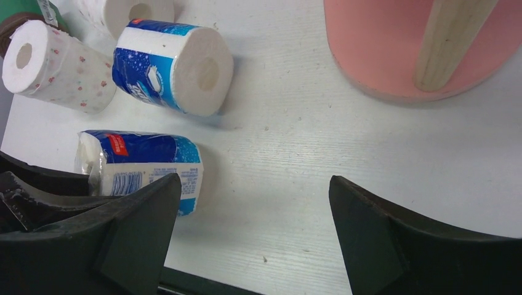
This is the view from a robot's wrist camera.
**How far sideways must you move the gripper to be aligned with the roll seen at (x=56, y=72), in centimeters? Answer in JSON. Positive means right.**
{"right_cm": -28.5}

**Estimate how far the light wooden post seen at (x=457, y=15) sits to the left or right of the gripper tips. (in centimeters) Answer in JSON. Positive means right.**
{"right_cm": 11.4}

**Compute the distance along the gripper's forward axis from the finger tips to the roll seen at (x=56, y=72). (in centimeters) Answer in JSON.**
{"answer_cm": 24.2}

